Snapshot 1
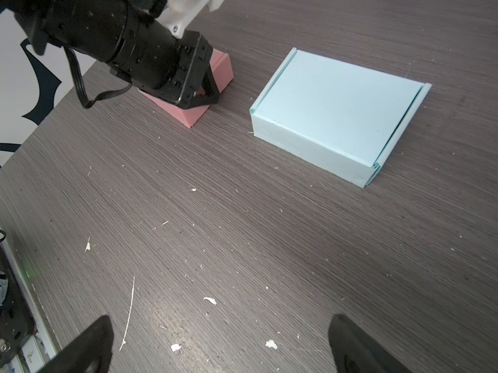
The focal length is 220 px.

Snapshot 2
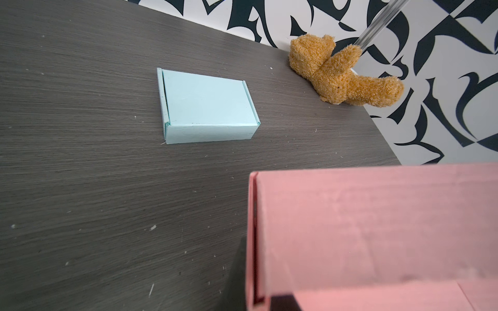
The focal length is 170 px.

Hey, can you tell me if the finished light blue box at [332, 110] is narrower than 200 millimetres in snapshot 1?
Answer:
yes
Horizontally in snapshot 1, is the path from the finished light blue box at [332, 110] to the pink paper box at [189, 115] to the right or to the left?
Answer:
left
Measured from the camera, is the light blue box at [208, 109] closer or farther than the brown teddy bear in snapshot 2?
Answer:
closer
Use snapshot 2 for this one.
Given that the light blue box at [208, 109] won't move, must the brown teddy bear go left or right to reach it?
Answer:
left
